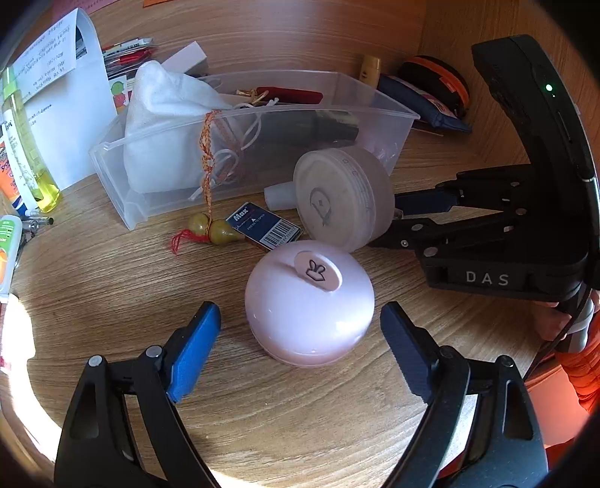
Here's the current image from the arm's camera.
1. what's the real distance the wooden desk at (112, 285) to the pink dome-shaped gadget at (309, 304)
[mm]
140
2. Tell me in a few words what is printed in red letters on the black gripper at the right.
The letters DAS are white, not red.
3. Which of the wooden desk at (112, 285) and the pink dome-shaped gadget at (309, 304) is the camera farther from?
wooden desk
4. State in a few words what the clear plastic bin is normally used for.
Storing and organizing small items
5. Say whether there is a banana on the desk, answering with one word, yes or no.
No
